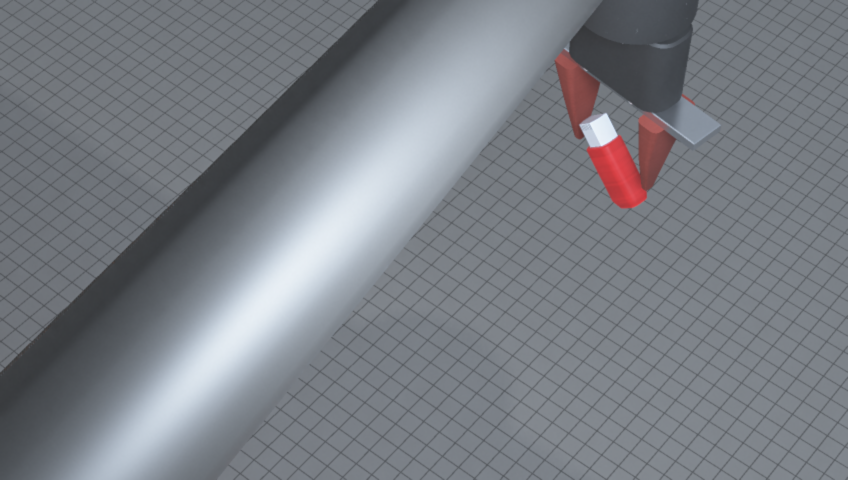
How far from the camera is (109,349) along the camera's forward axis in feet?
1.495

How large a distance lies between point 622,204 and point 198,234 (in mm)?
524

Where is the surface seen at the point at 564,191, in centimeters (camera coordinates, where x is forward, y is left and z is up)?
(211.2, -17.5, 6.0)

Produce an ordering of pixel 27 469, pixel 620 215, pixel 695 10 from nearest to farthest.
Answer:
pixel 27 469 < pixel 695 10 < pixel 620 215

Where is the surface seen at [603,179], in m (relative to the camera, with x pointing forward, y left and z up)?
(0.986, -0.104, 0.035)

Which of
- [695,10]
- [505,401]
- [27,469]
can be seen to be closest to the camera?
[27,469]

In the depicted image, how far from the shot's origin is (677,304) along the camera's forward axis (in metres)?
1.999

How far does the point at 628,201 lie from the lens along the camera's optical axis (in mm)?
979

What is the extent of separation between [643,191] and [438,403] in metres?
0.959

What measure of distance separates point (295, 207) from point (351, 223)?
21 mm

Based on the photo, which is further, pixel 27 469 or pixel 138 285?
pixel 138 285

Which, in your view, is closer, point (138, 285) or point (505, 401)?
point (138, 285)

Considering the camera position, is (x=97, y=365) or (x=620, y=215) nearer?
(x=97, y=365)

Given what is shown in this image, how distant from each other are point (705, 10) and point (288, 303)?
190.6cm

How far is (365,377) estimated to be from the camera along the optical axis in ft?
6.335

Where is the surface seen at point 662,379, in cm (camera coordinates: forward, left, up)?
(193.0, -27.2, -15.9)

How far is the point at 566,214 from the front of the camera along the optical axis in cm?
208.8

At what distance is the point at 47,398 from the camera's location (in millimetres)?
440

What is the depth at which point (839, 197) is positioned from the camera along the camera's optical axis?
2107 millimetres

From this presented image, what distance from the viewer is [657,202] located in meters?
2.101

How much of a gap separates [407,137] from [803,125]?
67.24 inches

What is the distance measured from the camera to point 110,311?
0.467m

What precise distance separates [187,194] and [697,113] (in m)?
0.450
